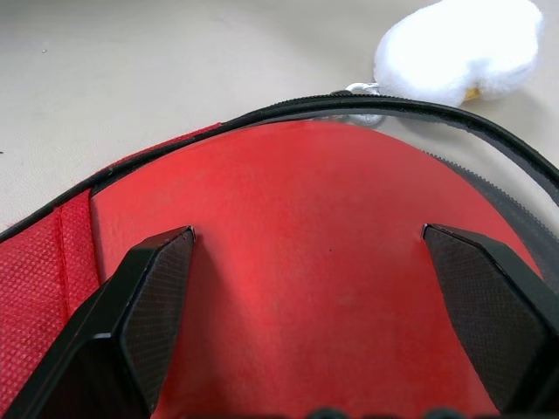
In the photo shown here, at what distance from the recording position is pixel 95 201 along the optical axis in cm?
10.5

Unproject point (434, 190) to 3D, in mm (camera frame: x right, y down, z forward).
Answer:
(53, -6, 113)

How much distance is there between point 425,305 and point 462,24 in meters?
0.120

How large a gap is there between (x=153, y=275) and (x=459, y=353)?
0.253 feet

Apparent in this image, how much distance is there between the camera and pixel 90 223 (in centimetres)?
10.0

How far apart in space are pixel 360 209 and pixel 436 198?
0.087ft

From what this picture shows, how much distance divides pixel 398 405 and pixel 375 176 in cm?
6.6

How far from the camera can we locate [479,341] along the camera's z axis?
74 millimetres

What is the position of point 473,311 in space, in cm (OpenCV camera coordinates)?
(4.4, 2.3, 7.6)

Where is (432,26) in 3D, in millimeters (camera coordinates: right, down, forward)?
(67, -78, 145)

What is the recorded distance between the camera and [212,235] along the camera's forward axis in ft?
0.335

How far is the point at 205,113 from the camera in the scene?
17.0cm

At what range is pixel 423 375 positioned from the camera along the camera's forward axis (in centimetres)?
8.3

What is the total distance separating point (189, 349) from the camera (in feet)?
0.283

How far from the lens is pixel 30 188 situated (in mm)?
144

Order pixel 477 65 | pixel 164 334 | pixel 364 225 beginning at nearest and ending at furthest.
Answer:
pixel 164 334 → pixel 364 225 → pixel 477 65

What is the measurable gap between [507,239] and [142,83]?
176 mm

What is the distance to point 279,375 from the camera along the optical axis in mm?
84

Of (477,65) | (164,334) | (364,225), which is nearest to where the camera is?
(164,334)

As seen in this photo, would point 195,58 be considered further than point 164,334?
Yes

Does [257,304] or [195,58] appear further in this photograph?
[195,58]

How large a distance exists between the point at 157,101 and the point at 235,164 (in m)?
0.086

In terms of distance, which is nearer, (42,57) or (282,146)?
(282,146)
